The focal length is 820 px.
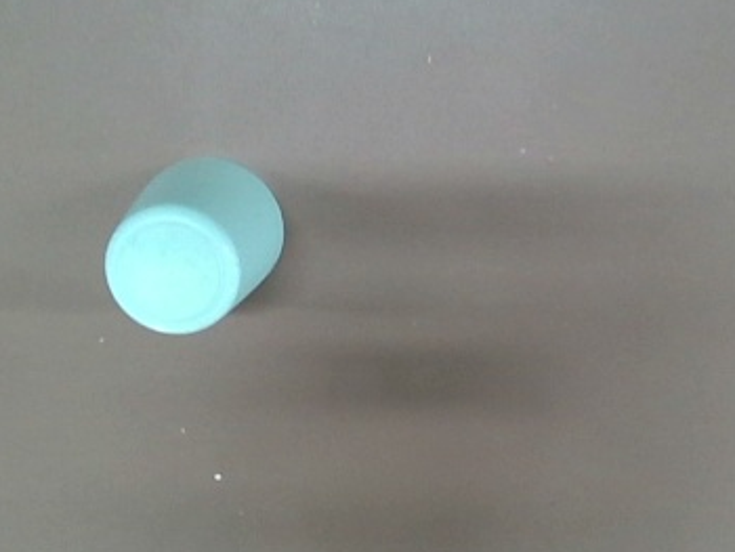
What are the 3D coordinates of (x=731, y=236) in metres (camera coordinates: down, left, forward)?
(-0.021, -0.191, 0.413)

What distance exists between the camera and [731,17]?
384 millimetres

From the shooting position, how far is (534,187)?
0.412m

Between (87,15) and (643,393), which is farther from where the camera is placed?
(643,393)

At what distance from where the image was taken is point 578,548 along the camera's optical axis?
47.0cm

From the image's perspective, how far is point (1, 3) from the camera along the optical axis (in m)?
0.401

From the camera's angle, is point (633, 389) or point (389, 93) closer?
point (389, 93)

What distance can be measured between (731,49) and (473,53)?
12.7 centimetres

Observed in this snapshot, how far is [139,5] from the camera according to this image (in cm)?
39.8

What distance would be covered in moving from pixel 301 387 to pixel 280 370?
0.015 metres

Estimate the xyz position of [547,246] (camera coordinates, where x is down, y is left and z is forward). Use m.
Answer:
(-0.015, -0.094, 0.420)

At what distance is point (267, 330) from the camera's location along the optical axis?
0.440m

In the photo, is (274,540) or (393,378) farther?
(274,540)

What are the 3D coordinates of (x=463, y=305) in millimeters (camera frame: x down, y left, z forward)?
(16, -51, 431)

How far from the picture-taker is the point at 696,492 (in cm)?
45.6

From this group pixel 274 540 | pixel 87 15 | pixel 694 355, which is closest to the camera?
pixel 87 15

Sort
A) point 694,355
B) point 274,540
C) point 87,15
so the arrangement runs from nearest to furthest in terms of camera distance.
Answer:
1. point 87,15
2. point 694,355
3. point 274,540

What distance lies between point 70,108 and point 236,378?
0.162 m

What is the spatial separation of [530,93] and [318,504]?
257mm

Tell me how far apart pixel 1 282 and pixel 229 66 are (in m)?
0.168

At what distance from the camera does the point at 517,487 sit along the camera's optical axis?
0.460 meters

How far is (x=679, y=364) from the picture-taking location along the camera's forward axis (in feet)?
1.425

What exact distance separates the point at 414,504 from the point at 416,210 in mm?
172
